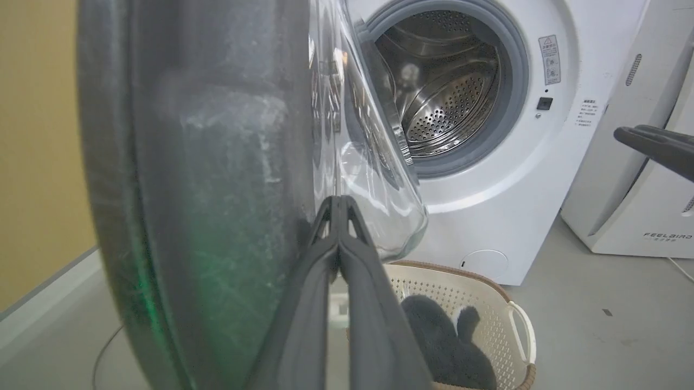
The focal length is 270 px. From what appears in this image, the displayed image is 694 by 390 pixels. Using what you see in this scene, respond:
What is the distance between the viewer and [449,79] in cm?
80.8

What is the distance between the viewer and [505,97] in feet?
1.573

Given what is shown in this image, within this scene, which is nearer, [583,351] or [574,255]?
[583,351]

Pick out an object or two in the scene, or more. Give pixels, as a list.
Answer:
- washing machine door [217, 162]
- clear glossy glass bowl [374, 179]

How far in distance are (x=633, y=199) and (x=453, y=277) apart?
0.582 metres

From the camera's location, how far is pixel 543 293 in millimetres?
681

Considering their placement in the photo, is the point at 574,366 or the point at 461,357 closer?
the point at 461,357

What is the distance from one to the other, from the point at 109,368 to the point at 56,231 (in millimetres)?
377

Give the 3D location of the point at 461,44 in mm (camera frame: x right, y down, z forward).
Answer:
(340, -418, 757)

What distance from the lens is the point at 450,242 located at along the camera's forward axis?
623 mm

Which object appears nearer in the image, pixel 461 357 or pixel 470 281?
pixel 461 357

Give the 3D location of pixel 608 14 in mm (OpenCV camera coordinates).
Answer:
(400, -265, 370)

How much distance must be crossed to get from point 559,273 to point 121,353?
112.2 centimetres

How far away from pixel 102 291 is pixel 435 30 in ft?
3.839

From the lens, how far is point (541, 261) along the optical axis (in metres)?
0.778

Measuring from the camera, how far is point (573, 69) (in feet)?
1.388

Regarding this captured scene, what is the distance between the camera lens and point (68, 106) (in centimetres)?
62.2

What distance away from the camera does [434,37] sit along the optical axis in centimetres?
75.0
